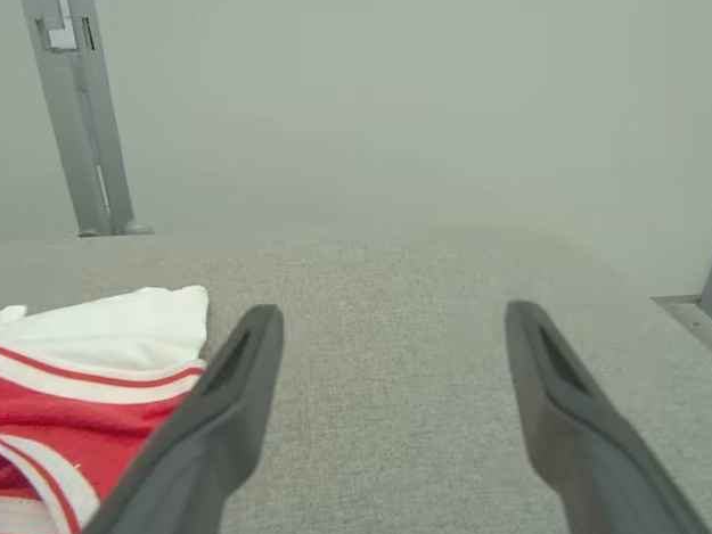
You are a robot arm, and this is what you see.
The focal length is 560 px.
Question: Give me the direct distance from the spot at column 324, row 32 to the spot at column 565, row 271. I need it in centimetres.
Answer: 38.9

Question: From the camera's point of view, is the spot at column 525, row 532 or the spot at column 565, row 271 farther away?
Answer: spot at column 565, row 271

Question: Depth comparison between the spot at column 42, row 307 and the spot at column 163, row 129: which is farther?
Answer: spot at column 163, row 129

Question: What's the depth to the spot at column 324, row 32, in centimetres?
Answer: 63.1

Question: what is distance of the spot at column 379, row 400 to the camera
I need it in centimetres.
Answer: 29.1

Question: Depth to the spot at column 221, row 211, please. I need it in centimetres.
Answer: 71.5

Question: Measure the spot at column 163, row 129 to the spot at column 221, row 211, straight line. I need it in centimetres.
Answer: 11.9

